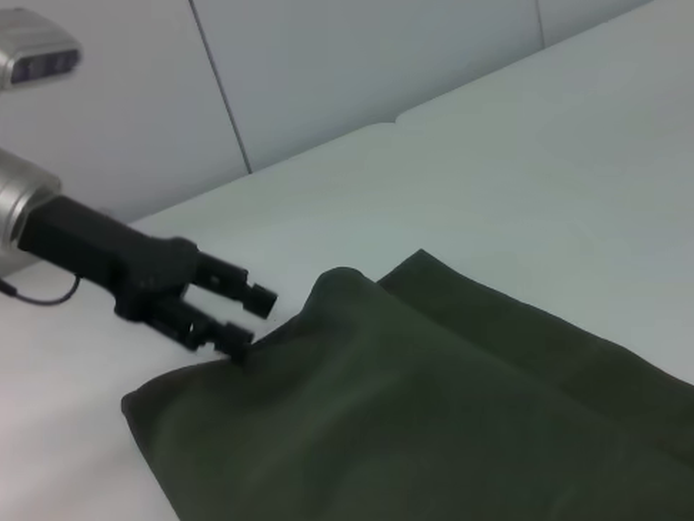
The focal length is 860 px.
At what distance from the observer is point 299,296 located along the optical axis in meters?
0.629

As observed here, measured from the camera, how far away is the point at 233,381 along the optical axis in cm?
53.8

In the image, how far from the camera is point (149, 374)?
592mm

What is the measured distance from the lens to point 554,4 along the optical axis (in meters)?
0.991

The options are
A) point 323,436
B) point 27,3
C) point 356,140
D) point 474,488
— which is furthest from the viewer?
point 356,140

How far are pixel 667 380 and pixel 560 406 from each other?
0.183 feet

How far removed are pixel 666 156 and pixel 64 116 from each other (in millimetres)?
534

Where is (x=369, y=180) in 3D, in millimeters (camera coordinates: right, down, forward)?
(20, -73, 789)

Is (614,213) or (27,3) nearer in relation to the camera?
(614,213)

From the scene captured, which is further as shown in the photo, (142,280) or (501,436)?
(142,280)

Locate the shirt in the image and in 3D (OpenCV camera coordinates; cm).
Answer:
(494,443), at (7.3, 9.0, 42.9)

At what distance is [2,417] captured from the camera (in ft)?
1.951

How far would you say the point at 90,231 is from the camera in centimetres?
51.6

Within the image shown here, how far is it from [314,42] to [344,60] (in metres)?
0.040

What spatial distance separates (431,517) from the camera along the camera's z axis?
39.9 cm

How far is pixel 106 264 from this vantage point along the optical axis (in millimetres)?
513

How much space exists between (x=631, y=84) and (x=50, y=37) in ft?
1.781

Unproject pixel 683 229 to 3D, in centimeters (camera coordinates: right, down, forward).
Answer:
(22.2, -2.1, 56.5)
